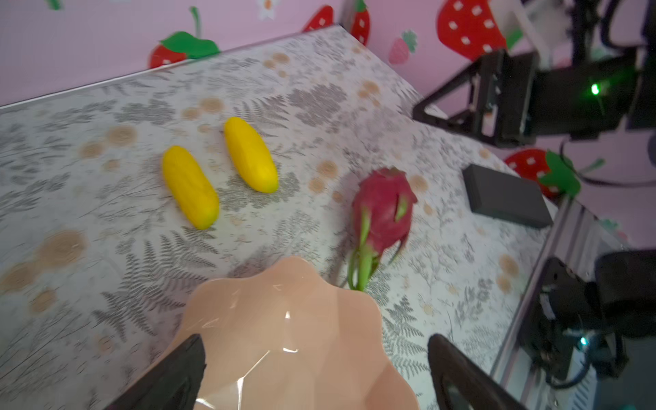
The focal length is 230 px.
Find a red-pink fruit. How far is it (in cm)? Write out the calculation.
Position in the image: (383, 201)
Endpoints: (353, 223), (407, 236)
Apparent size = √((407 - 353)² + (236 - 223)²) = 56 px
Real size ≈ 8.0 cm
Depth = focal length · real size / apparent size = 230 · 8.0 / 56 = 32.9 cm
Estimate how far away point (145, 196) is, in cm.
32.2
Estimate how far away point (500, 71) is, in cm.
19.3
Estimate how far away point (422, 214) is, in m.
0.405
